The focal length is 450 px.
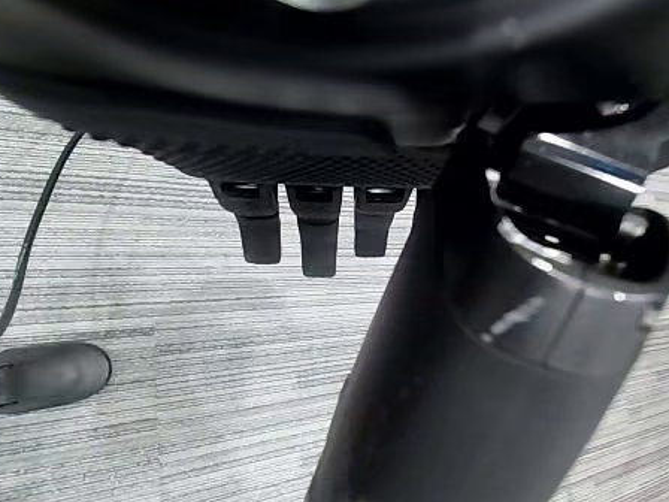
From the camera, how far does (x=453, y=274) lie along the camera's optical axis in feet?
0.215

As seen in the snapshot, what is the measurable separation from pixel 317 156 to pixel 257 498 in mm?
663

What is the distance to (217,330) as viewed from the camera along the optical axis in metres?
0.630

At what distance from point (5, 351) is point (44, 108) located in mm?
582

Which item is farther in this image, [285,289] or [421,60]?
[285,289]

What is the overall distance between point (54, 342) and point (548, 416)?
0.605 metres

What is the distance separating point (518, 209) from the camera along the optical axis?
64 mm

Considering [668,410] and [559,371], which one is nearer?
[559,371]

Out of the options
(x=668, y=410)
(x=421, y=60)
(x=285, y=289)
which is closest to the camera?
(x=421, y=60)

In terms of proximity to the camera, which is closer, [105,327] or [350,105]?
[350,105]

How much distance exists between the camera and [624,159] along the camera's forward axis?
0.200 ft

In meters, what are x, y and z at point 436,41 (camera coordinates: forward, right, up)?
(0.052, 0.012, 0.024)

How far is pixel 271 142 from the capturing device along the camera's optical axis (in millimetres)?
71

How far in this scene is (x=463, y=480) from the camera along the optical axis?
0.233 ft

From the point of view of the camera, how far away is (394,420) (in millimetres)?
74

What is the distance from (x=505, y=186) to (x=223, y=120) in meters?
0.040

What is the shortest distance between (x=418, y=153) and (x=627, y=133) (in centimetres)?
2.9

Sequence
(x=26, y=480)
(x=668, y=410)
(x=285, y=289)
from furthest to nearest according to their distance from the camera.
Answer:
(x=668, y=410)
(x=285, y=289)
(x=26, y=480)

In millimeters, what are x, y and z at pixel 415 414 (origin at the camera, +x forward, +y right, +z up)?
(71, 13, -26)

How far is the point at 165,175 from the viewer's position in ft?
2.046

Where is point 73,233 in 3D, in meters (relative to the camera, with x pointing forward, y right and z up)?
(0.570, -0.306, 0.019)

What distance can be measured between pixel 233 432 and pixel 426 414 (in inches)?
24.16

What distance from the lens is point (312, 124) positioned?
0.064 m
